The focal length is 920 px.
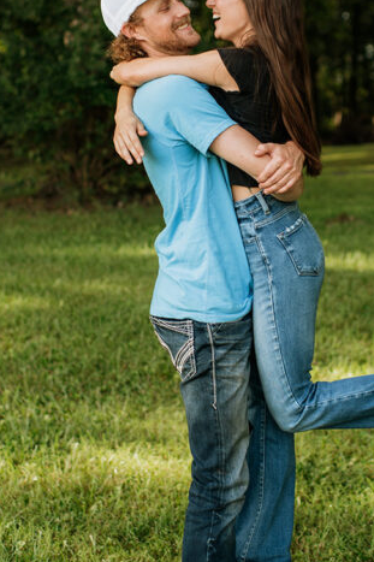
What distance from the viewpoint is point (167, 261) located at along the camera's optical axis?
2.44m

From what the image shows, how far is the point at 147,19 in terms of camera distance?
2.48 metres

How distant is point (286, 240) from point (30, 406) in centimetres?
235

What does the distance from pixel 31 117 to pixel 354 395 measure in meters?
7.99

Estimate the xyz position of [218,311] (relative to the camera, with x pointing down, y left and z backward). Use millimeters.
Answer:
(73, -79, -2334)

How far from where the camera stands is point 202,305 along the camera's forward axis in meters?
2.34

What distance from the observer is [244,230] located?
2.42m

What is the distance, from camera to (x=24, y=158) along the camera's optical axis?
1093 centimetres

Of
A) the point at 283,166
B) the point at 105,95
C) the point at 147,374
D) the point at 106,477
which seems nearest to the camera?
the point at 283,166

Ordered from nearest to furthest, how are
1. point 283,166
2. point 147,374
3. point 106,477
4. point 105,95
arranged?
point 283,166 → point 106,477 → point 147,374 → point 105,95

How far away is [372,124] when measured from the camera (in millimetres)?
34300

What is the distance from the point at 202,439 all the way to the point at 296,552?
101cm

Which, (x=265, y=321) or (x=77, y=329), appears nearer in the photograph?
(x=265, y=321)

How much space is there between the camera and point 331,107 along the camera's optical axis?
37251mm

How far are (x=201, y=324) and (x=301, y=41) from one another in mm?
801

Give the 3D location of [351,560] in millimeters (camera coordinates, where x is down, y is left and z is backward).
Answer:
(919, -552, -3174)

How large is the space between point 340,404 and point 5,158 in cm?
974

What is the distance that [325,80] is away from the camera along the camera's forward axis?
36.4 m

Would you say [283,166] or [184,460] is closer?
[283,166]

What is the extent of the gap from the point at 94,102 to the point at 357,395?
774cm

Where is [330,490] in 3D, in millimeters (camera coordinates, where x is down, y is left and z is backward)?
(794, -551, -3627)

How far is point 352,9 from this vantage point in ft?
111

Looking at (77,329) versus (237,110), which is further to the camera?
(77,329)
